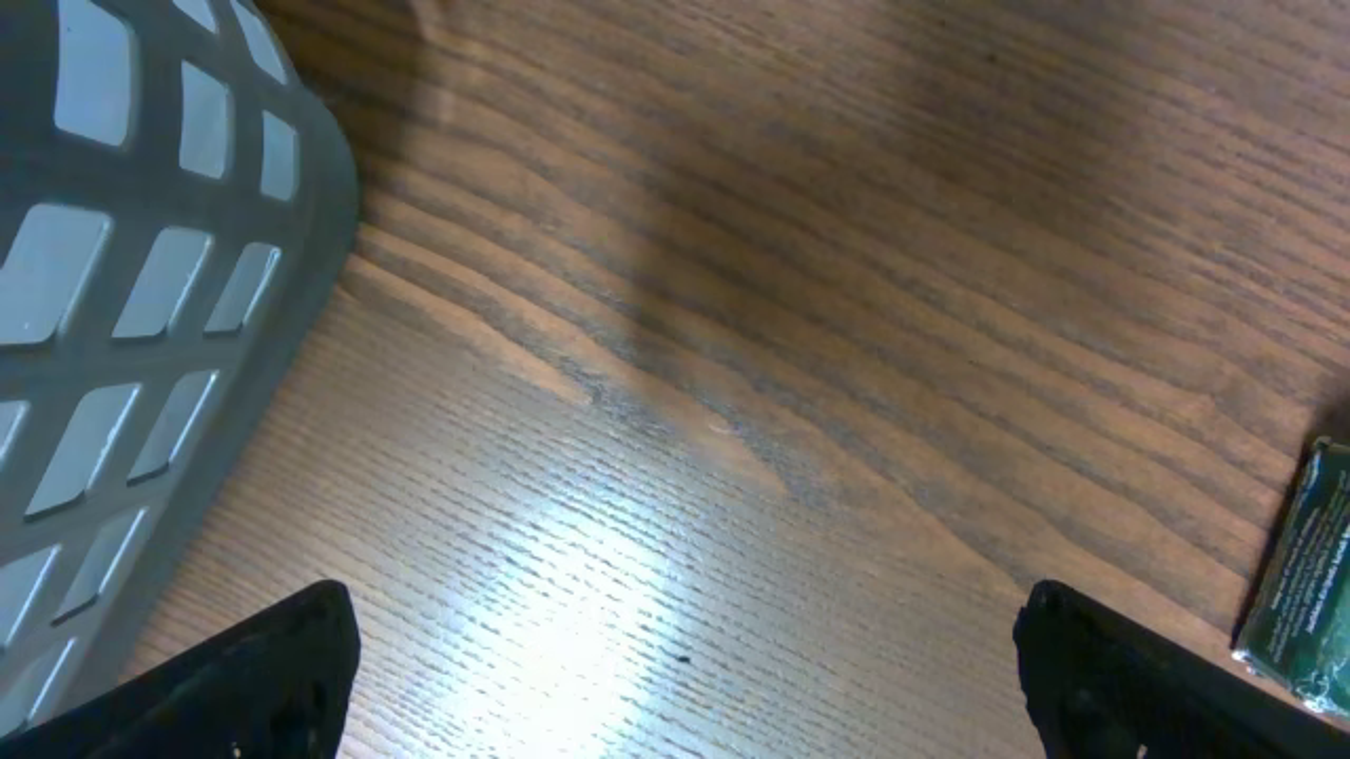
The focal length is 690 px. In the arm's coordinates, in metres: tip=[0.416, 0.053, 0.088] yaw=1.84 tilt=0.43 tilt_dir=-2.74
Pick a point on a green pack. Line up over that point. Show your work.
Green pack: at (1291, 650)
Going straight down, the gripper lands at: (700, 490)
Offset right in the image ≈ 0.150 m
Offset up in the image ≈ -0.034 m
Image right, in the arm's axes = (cos(yaw), sin(yaw)) = (cos(1.84), sin(1.84)) = (-0.266, 0.964)
Image up, in the arm's axes = (-sin(yaw), cos(yaw)) = (-0.964, -0.266)
Move = offset right × image right + offset up × image up = 0.150 × (-0.266, 0.964) + (-0.034) × (-0.964, -0.266) = (-0.007, 0.154) m
Goal = tip + move = (0.416, 0.053) + (-0.007, 0.154) = (0.409, 0.207) m
Distance to move = √((-0.007)² + 0.154²) = 0.154 m
Lined up to begin with (within 0.02 m)? 0.154 ≥ 0.02, so no
